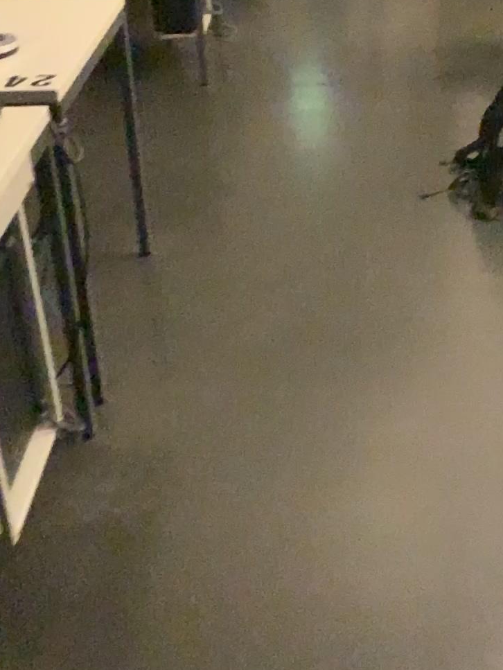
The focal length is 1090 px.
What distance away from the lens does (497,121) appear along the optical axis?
10.7 ft

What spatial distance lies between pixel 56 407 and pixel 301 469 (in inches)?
21.1

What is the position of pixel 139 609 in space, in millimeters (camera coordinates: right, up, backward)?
(-195, -479, -1931)

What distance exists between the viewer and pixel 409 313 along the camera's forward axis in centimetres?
279

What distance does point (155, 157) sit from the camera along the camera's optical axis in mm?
3857

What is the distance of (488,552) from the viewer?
6.58ft

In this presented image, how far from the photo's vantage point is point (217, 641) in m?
1.86

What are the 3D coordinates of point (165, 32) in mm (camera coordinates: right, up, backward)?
(-367, 1292, -4669)

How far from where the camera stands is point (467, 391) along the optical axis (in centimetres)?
247

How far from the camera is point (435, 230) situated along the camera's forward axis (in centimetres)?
320

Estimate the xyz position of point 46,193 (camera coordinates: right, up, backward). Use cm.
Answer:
(-41, 28, -222)

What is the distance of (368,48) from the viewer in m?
4.90

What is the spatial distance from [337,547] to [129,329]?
0.99 m

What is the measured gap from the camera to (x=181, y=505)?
85.8 inches
